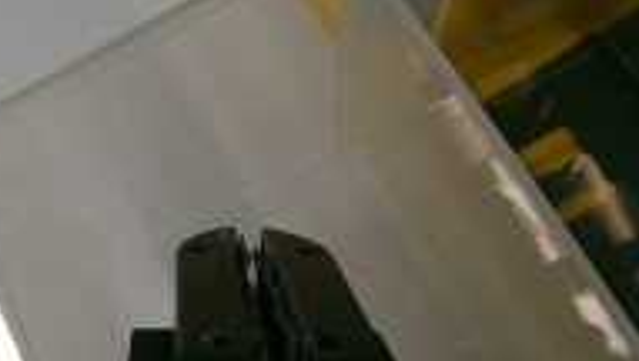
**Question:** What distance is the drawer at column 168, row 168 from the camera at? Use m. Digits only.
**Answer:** 0.211

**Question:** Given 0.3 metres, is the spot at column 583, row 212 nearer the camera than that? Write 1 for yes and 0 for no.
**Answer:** 1

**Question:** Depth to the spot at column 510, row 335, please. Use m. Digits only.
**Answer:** 0.193

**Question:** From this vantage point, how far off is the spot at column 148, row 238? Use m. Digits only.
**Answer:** 0.203

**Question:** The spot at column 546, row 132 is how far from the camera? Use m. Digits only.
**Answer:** 0.204

